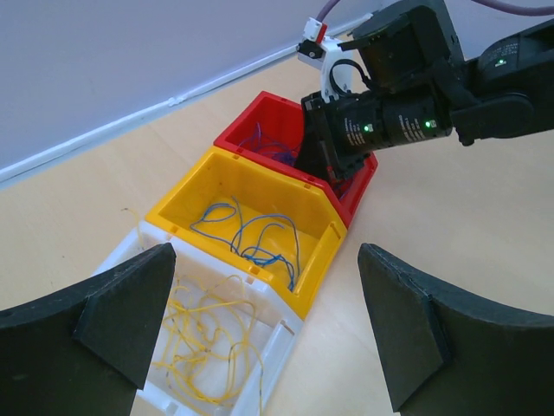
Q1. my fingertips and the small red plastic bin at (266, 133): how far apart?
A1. Distance is 0.36m.

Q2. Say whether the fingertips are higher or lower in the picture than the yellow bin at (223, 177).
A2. The fingertips are lower in the picture.

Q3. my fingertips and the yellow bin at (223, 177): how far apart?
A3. Distance is 0.27m.

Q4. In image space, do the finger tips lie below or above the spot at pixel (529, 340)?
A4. In the image, the finger tips are above the spot at pixel (529, 340).

